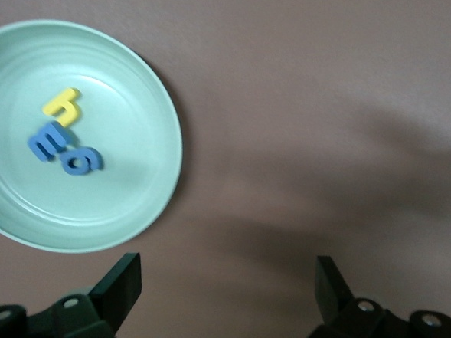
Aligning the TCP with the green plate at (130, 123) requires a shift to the left.
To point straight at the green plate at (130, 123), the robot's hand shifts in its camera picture up.
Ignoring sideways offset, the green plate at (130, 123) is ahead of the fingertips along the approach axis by 11.8 centimeters.
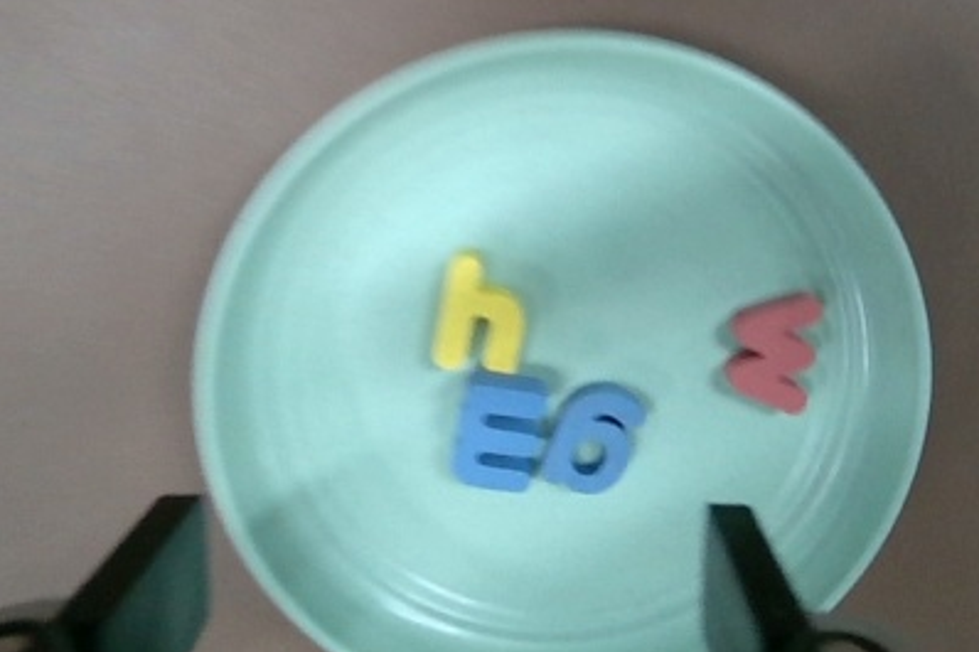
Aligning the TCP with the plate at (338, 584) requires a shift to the left.
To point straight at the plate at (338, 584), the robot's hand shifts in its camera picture down.
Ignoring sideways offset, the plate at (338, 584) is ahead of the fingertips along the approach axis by 11.0 centimeters.
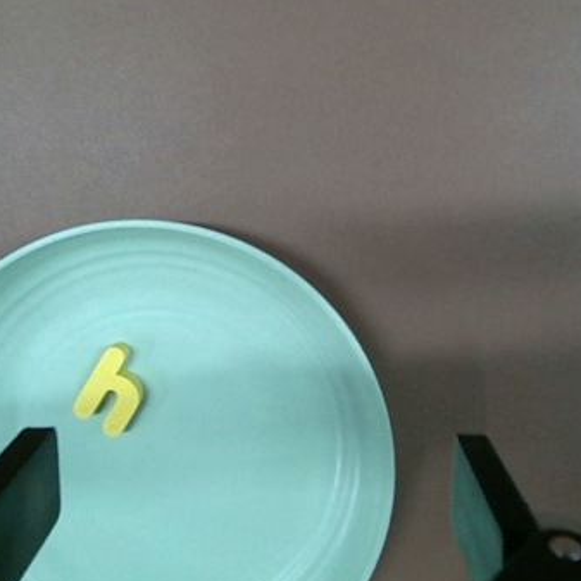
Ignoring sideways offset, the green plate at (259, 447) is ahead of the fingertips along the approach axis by 11.7 centimeters.
